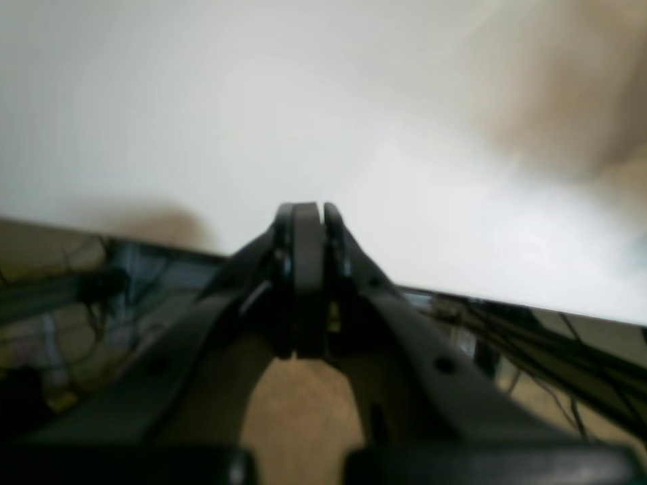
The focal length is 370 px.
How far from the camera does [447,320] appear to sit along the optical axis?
85.7cm

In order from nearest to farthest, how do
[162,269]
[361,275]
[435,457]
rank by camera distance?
[435,457], [361,275], [162,269]

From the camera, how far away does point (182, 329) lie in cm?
6.9

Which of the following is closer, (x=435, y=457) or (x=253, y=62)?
(x=435, y=457)

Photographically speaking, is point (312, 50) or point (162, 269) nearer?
point (312, 50)

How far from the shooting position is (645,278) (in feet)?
0.57

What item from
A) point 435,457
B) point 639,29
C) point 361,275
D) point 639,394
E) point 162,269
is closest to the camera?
point 435,457

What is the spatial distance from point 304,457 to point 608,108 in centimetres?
101.7

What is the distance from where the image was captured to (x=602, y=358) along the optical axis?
0.45m

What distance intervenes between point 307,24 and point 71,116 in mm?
125

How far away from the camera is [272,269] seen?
0.09 meters

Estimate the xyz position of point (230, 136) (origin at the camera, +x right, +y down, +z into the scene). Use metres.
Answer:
(-0.045, -0.051, 0.175)

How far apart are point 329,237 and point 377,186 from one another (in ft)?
0.26

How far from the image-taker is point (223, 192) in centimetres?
17.5

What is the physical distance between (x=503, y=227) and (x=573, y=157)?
45 millimetres

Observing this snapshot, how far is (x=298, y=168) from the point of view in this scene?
175 millimetres

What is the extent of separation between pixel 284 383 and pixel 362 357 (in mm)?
938

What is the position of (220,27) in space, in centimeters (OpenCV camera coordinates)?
(-5.0, -10.4, 17.6)

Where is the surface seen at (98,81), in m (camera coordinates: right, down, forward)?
(-0.112, -0.080, 0.177)

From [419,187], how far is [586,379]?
427mm

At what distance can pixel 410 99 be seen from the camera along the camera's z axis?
174mm

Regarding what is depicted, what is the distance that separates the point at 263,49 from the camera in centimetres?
17.5

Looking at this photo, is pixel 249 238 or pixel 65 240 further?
pixel 65 240
